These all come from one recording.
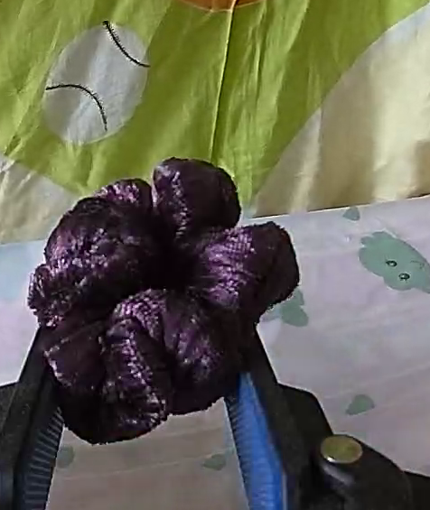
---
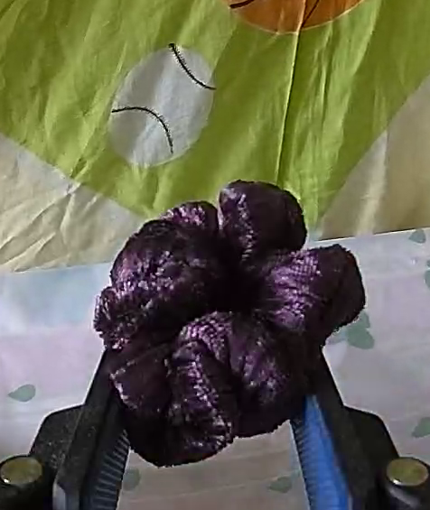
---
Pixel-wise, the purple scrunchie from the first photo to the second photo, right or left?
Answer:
right
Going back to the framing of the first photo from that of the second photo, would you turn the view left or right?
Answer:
right
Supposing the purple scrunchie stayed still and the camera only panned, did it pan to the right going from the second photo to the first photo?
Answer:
yes
